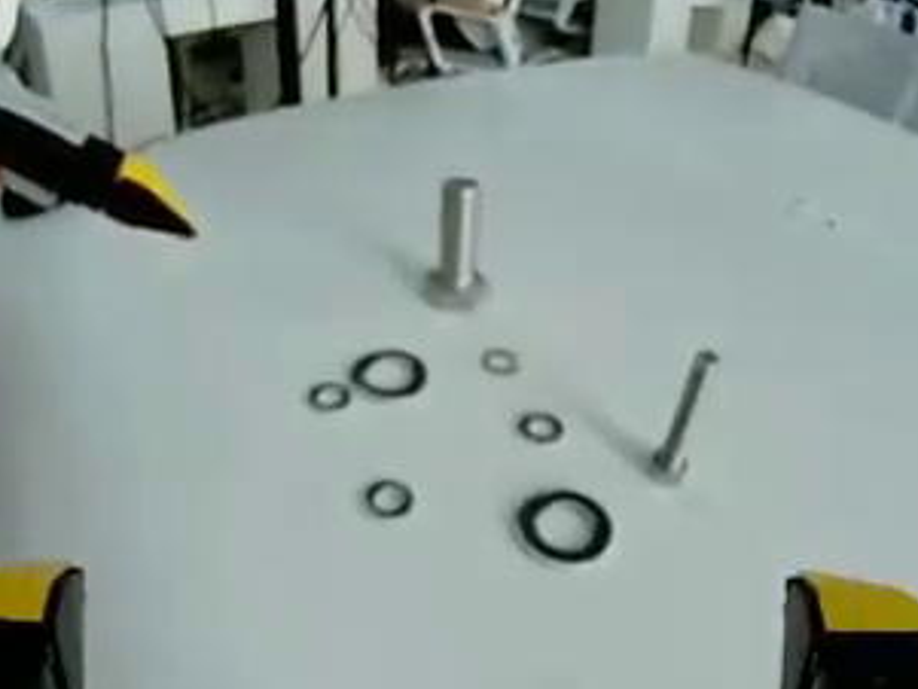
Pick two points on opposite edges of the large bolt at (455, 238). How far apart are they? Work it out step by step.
Actual size ≈ 6.6 cm
Opposite edges: (455, 181), (455, 309)
Size in the image = 309 - 181 = 128 px
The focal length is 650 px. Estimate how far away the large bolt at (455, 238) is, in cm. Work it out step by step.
Distance from the camera = focal length × actual size / size in the image = 650 × 6.6 / 128 = 33.5 cm
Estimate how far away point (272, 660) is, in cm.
17.3
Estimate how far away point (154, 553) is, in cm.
20.4
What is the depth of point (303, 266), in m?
0.367
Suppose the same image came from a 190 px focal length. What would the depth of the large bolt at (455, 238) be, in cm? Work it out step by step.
Distance from the camera = focal length × actual size / size in the image = 190 × 6.6 / 128 = 9.8 cm
